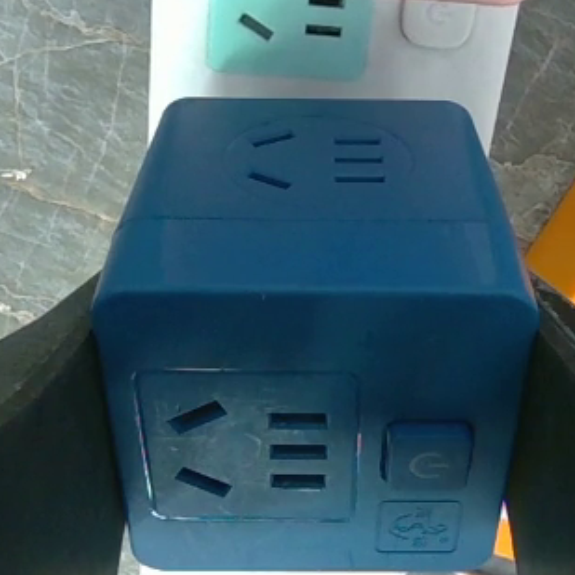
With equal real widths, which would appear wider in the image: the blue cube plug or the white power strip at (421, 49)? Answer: The blue cube plug.
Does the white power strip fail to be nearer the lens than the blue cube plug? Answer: Yes.
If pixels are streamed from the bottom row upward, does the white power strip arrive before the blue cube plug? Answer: No.
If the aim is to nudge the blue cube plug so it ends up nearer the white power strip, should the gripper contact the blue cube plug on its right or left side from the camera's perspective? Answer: Left.
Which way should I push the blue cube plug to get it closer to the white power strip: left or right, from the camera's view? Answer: Right.
